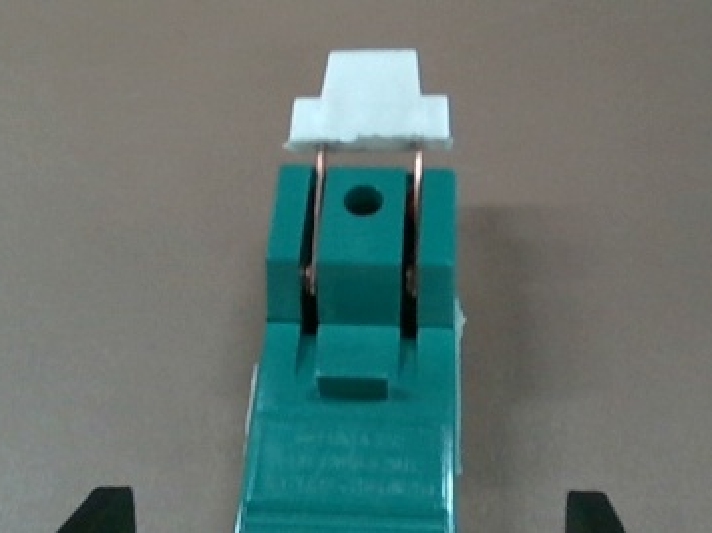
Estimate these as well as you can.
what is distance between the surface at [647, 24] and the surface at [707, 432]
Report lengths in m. 0.155 m.
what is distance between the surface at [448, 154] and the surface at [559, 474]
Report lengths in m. 0.105 m.
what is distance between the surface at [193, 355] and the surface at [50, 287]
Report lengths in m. 0.048 m.
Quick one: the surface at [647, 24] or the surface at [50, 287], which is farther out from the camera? The surface at [647, 24].
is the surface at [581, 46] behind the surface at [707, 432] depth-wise Yes.
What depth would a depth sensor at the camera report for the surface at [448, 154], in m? 0.240 m.
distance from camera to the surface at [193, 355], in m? 0.205 m.
